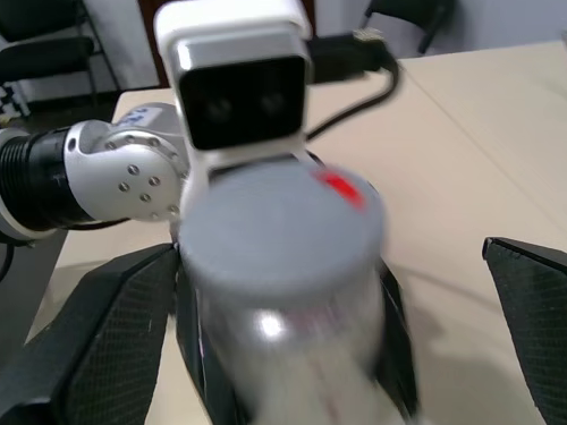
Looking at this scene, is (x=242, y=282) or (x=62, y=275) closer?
(x=242, y=282)

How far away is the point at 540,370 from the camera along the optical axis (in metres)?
0.08

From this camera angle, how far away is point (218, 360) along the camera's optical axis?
4.08 inches

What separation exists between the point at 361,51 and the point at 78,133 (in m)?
0.15

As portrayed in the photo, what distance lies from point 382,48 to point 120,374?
137 mm

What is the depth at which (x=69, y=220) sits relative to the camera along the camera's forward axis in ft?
0.83

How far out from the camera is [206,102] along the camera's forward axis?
0.454ft

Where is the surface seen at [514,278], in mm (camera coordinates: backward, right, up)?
(-90, 47, -13)

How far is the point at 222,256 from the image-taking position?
89mm

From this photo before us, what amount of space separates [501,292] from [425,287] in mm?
236

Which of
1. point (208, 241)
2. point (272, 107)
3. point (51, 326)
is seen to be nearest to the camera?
point (51, 326)

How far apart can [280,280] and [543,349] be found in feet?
0.16

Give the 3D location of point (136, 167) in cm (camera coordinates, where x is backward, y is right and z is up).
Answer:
(-22.9, -7.4, 2.3)

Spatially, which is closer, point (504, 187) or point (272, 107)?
point (272, 107)

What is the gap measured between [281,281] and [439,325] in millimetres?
243

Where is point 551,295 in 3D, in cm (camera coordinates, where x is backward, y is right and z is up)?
(-7.6, 4.7, -1.4)

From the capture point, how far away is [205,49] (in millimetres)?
128

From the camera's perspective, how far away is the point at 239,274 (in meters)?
0.09

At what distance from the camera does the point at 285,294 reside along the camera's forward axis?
3.27 inches

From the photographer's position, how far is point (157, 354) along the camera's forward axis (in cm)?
8.5

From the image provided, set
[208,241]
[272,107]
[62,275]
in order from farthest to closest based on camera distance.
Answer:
[62,275] > [272,107] > [208,241]

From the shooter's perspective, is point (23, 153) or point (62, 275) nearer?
point (23, 153)

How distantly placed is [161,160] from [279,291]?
0.527 ft
